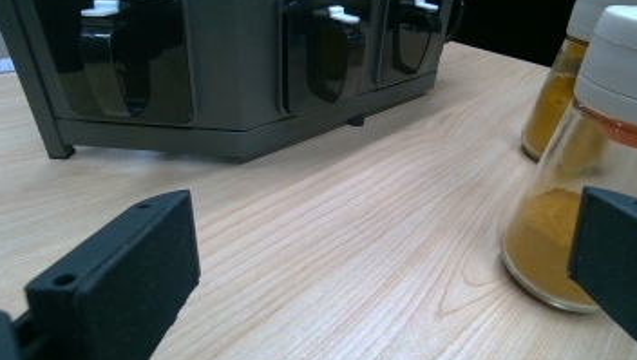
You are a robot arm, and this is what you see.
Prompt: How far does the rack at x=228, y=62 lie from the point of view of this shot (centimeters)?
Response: around 26.2 cm

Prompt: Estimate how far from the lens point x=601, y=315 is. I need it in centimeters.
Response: around 20.5 cm

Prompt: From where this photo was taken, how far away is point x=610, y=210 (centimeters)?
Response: around 8.1 cm

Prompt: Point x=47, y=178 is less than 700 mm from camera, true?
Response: yes

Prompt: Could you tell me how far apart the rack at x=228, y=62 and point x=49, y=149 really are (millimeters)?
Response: around 153 mm

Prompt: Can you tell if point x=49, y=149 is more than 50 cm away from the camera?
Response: no

